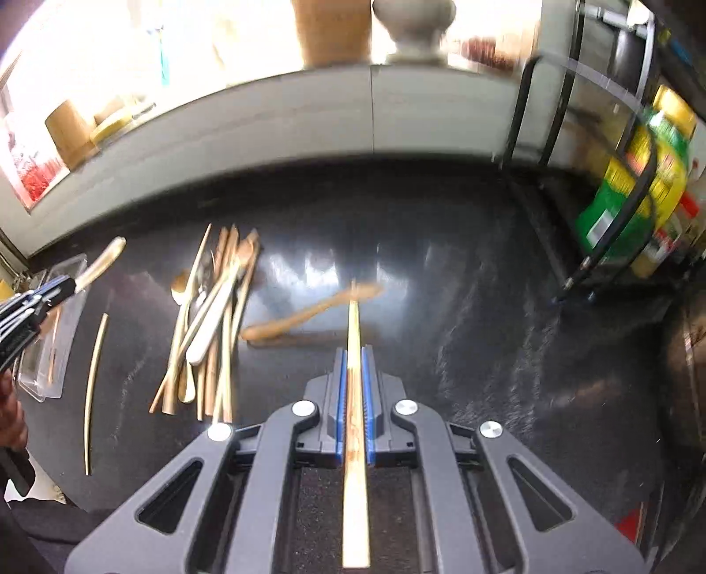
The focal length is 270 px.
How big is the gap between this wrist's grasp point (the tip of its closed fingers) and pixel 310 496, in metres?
0.14

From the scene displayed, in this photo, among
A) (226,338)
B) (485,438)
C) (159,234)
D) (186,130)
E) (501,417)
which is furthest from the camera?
(159,234)

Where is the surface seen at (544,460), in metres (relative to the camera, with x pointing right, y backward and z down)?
(0.176, -0.166, 0.157)

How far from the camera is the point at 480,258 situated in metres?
0.29

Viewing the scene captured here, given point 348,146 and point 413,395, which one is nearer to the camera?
point 413,395

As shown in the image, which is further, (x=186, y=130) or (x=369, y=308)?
(x=186, y=130)

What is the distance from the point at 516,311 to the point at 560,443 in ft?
0.49

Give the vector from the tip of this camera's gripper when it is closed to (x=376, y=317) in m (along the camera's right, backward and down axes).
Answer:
(0.020, -0.131, -0.010)

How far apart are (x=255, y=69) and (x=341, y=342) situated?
0.39m

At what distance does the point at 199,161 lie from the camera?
33.9 cm

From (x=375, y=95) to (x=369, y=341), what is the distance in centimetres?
29.9

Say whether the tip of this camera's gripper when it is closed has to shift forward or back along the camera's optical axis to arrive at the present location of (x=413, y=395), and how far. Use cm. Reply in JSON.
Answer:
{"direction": "forward", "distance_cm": 8.8}

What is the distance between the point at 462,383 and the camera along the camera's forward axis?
0.715 ft

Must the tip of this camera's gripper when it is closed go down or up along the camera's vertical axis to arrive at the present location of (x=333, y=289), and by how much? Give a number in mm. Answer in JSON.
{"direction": "up", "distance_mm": 37}

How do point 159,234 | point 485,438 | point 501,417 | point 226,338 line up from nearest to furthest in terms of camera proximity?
point 485,438 < point 501,417 < point 226,338 < point 159,234

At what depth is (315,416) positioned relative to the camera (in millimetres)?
76

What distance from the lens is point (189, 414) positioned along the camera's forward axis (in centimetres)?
21.1

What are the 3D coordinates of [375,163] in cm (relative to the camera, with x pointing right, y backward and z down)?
(3.0, -35.8, -18.2)

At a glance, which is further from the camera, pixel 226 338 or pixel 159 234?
pixel 159 234

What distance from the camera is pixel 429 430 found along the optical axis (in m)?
0.07

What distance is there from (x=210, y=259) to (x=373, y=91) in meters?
0.30

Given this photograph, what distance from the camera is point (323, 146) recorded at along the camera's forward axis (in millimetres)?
346

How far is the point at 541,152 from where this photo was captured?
31.1cm

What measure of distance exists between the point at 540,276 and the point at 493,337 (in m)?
0.11

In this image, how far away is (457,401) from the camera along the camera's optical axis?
210 mm

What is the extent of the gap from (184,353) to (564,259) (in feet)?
1.55

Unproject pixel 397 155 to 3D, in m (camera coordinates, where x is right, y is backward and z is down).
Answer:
(0.061, -0.348, -0.191)
